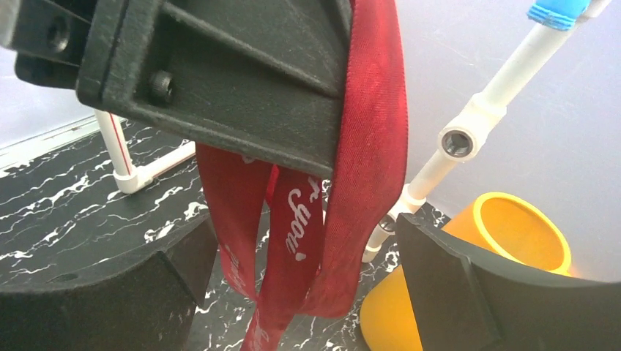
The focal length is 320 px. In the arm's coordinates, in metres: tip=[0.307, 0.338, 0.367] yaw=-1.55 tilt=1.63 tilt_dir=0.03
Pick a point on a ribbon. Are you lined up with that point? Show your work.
Ribbon: at (307, 241)
Going straight down, the gripper lands at: (294, 216)
Gap right in the image ≈ -0.001 m
Gap up in the image ≈ -0.034 m
Image right, in the arm's axes = (cos(yaw), sin(yaw)) = (cos(-1.55), sin(-1.55)) = (0.021, -1.000)
Image up, in the arm's axes = (-sin(yaw), cos(yaw)) = (1.000, 0.021)
Move = gap right × image right + gap up × image up = -0.001 × (0.021, -1.000) + (-0.034) × (1.000, 0.021) = (-0.034, 0.000) m
Goal = tip + move = (0.307, 0.338) + (-0.034, 0.000) = (0.273, 0.338) m
Length of the move = √((-0.034)² + 0.000²) = 0.034 m
Lined up (within 0.02 m)? 0.034 ≥ 0.02, so no
